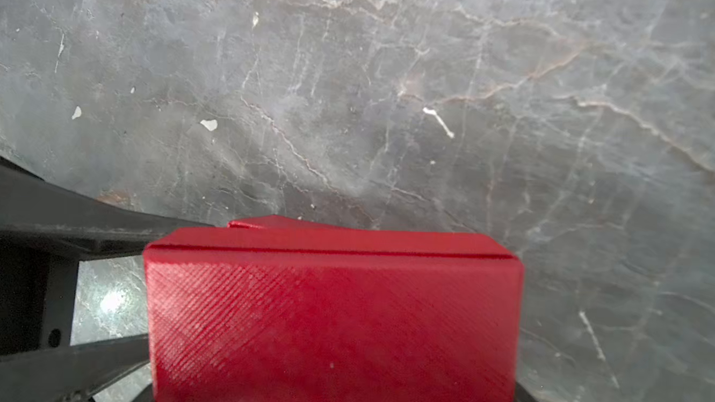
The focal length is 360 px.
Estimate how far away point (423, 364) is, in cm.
7.9
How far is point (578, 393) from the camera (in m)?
0.12
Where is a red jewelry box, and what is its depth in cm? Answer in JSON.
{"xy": [333, 341], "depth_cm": 7.9}
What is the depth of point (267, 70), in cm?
17.3
